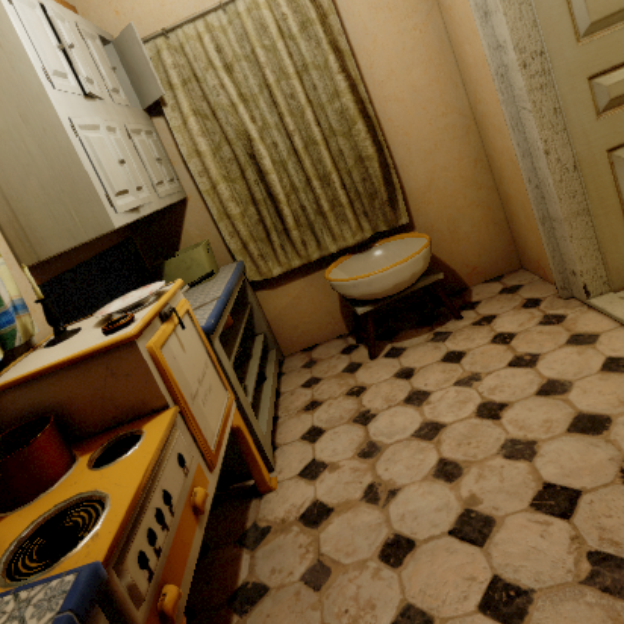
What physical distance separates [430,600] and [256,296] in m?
2.30

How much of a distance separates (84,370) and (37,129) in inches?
41.9

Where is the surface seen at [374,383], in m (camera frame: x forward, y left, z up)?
(2.81, -0.35, -0.39)

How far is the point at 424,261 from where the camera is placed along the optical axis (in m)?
2.86

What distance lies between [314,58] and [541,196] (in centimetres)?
156

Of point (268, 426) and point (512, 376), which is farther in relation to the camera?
point (268, 426)

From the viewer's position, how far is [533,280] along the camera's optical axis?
3.21 metres

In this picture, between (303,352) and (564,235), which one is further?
(303,352)

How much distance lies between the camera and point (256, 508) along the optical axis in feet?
7.35

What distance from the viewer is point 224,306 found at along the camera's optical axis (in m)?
2.48

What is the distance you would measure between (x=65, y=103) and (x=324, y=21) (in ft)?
5.43

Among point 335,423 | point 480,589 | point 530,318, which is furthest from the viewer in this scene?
point 530,318

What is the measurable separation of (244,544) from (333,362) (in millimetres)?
1401

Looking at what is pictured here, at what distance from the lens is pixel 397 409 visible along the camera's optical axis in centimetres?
251

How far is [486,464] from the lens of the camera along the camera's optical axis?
6.44 ft

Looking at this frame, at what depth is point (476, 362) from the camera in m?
2.61

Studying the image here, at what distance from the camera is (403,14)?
291 centimetres

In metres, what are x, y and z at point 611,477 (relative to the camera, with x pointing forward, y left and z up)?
(1.71, -0.97, -0.53)

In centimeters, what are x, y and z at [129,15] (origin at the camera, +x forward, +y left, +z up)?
(286, 117, 190)

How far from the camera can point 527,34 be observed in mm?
2231

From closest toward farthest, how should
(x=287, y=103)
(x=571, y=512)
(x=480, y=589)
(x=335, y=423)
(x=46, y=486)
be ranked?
(x=46, y=486) < (x=480, y=589) < (x=571, y=512) < (x=335, y=423) < (x=287, y=103)

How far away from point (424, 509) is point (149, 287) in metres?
1.37

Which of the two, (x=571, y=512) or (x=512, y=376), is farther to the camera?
(x=512, y=376)
